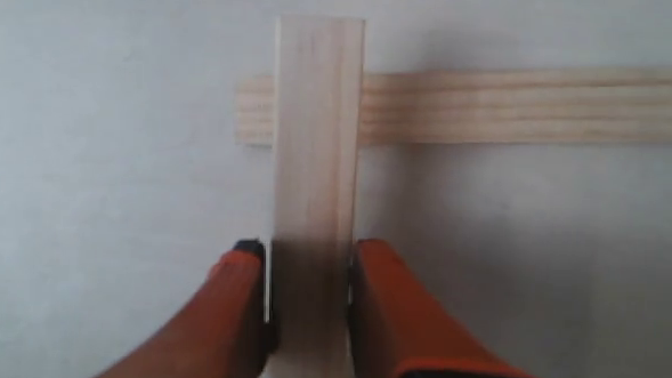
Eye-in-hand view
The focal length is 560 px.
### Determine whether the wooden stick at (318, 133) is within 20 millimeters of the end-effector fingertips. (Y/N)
N

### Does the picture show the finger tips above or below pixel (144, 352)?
above

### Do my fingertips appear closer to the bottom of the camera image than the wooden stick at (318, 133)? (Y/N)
Y

